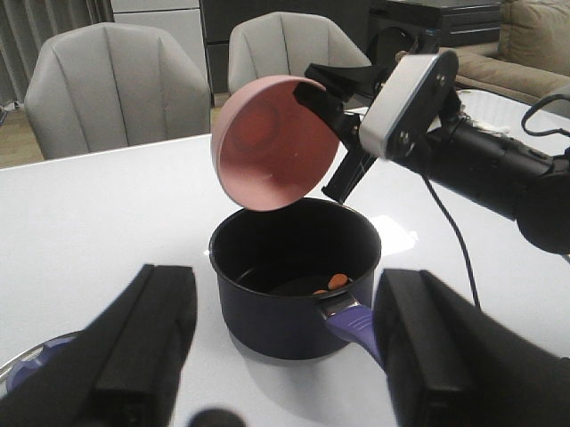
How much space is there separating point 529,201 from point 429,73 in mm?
115

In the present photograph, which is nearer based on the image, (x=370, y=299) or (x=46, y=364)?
(x=46, y=364)

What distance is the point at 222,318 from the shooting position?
0.464 metres

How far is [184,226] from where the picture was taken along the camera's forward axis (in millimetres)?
624

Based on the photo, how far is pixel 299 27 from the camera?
4.346 feet

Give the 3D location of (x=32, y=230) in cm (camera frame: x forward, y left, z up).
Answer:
(62.8, 35.9, -5.0)

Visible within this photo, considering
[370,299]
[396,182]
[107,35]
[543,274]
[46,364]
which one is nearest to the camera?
[46,364]

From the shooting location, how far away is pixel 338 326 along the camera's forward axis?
1.120 ft

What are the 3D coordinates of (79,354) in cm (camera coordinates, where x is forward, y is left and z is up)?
(7.7, 3.6, -2.8)

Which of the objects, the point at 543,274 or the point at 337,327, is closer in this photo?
the point at 337,327

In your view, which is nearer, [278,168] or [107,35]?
[278,168]

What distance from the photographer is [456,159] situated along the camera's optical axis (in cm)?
32.5

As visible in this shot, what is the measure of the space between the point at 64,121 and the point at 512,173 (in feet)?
3.494

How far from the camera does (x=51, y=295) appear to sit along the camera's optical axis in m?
0.508

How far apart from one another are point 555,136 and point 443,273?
0.520 meters

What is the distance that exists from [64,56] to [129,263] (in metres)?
0.778

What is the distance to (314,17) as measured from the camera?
1.356 metres

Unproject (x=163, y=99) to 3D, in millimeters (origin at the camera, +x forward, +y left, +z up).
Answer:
(1209, 335, 265)

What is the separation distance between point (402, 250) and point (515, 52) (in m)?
1.487

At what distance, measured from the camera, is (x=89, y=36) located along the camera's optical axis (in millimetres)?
1137

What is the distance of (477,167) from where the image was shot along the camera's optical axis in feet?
1.049

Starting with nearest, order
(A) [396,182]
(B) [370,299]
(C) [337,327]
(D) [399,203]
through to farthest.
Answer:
(C) [337,327], (B) [370,299], (D) [399,203], (A) [396,182]

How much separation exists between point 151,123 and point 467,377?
1.240 meters
